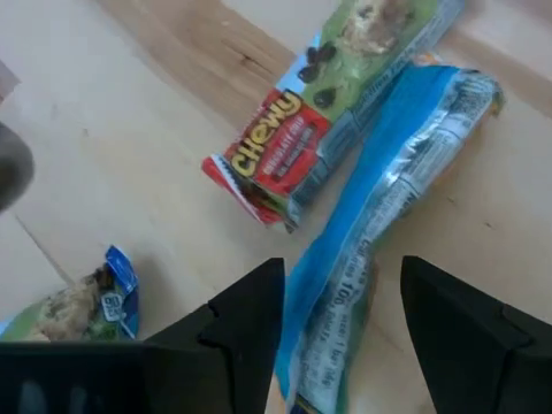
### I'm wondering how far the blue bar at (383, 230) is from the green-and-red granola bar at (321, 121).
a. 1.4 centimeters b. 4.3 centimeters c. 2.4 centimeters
b

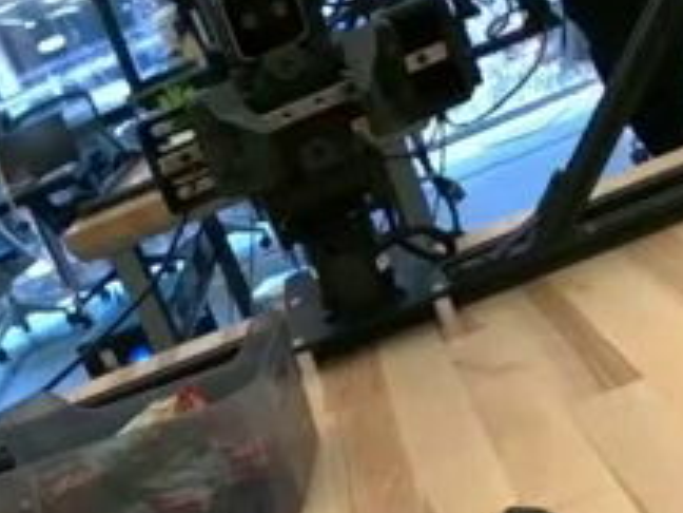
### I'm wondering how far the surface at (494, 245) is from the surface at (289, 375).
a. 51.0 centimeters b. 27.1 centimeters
b

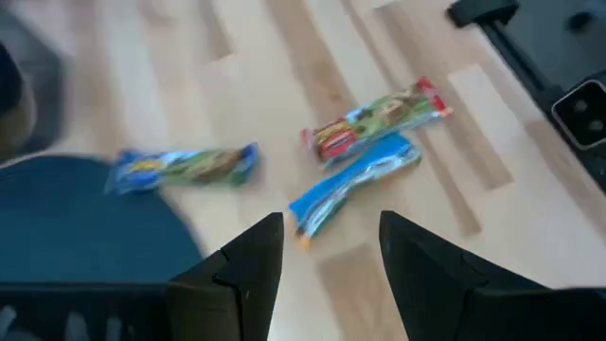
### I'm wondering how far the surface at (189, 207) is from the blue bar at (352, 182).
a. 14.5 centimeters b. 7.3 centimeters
a

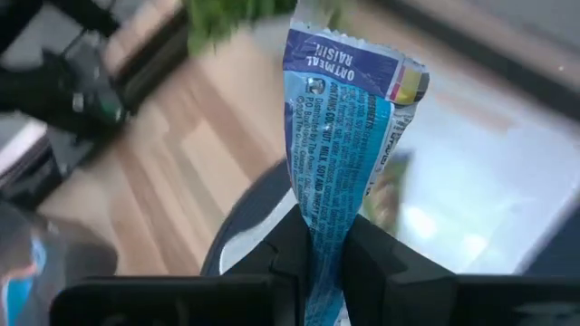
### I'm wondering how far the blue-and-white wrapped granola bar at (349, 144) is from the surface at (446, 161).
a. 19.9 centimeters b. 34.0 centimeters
a

